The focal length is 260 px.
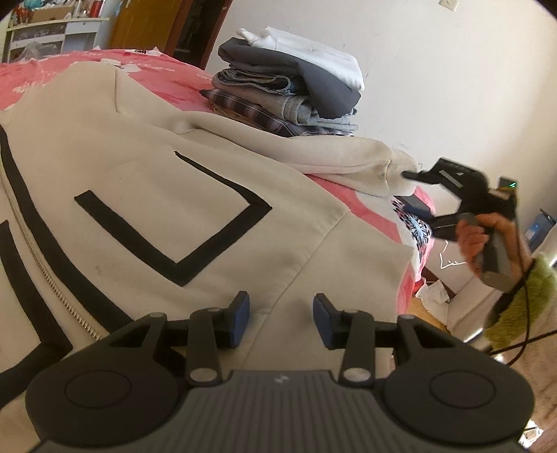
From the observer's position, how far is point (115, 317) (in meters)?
0.12

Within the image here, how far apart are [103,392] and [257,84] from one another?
1.435 ft

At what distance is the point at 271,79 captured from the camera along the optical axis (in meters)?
0.35

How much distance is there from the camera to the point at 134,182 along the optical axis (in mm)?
184

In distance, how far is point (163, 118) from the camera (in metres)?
0.27

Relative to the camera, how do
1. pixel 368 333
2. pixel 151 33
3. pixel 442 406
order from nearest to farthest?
pixel 442 406 → pixel 368 333 → pixel 151 33

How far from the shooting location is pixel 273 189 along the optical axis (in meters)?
0.24

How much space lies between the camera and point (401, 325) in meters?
0.08

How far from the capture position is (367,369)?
0.202 ft

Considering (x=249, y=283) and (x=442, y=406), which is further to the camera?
(x=249, y=283)

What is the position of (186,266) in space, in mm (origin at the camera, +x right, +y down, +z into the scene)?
(-60, 17, 155)

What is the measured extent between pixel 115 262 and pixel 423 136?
138.7 cm

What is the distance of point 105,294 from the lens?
4.81 inches

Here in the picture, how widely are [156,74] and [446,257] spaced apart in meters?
1.56

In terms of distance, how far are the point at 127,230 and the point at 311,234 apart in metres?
0.14

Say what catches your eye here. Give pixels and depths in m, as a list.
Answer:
- pink floral bedspread (376, 213): 0.351 m

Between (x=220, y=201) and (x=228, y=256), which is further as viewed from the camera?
(x=220, y=201)

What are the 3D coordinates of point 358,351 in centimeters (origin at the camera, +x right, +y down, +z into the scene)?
(2.4, 3.4, 7.1)
